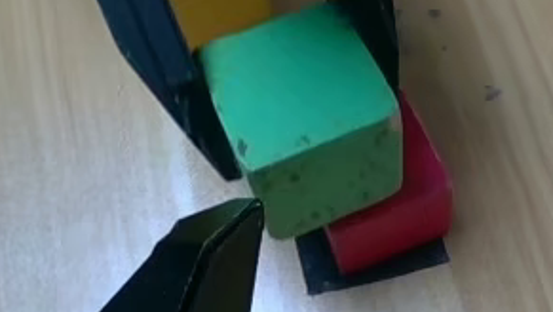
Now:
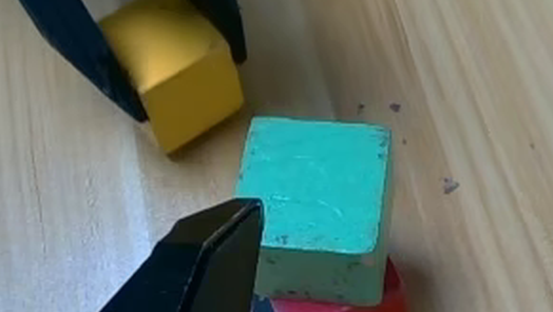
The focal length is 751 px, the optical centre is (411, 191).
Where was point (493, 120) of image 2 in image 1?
[534, 27]
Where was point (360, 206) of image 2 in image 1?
moved
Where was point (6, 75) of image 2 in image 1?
out of view
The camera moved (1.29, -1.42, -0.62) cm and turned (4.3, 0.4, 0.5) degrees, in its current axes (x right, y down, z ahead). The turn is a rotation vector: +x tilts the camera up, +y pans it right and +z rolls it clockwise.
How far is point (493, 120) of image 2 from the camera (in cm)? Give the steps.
Same point in image 1: (534, 27)
Lens distortion: small
Without the rotation = (534, 27) rotated by (-4.3, -0.4, -0.5) degrees = (526, 84)
Shift in y = 84 − 120 = -36 px
Pixels from centre = 84 − 191 = -107 px
Depth = (focal length × move down − pixels from centre × move ahead) ÷ shift = (751 × (-1.42) − (-107) × (-0.62)) ÷ (-36) = (-1066.42 − 66.34) ÷ (-36) = -1132.76 ÷ (-36) = 31.5 cm
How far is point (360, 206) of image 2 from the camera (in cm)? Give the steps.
Same point in image 1: it moved, so can't triangulate
Estimated depth ≈ 21.0 cm
